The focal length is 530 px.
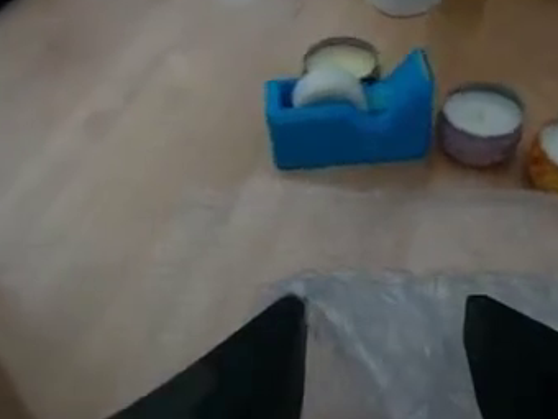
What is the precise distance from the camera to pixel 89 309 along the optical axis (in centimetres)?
34.5

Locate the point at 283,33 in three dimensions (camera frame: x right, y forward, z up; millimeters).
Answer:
(5, 499, 163)

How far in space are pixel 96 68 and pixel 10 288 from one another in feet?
0.74

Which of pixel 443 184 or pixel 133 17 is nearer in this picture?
pixel 443 184

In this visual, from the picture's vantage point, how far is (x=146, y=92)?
1.542ft

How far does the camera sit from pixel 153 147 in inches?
16.89

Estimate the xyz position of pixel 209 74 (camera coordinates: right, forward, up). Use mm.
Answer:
(-59, 476, 117)

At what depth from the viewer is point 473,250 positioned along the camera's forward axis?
0.33 m

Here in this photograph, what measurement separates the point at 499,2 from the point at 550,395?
51.2cm

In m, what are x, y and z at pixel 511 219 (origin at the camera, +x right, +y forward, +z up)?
(0.157, 0.344, -0.007)

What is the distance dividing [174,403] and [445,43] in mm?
465

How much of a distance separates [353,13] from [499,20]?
13.6cm

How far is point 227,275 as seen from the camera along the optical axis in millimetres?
348

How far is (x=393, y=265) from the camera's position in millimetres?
335

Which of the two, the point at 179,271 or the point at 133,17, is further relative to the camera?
the point at 133,17

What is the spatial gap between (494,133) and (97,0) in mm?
429

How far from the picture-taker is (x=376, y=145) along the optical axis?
0.37 metres

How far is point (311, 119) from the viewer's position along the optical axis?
1.169ft

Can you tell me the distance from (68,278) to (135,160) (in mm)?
106

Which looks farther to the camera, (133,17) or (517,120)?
(133,17)

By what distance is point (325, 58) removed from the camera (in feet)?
1.36
